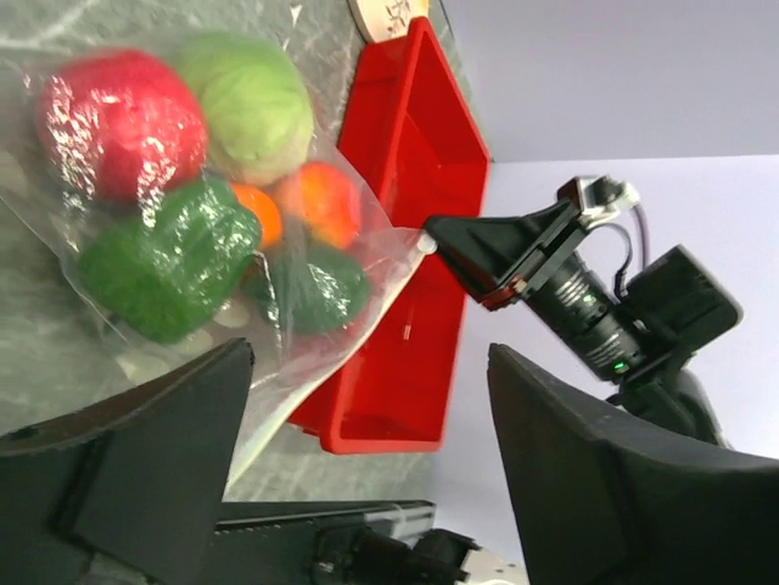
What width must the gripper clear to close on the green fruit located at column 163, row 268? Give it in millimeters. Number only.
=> 81
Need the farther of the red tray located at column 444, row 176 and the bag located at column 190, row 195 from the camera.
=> red tray
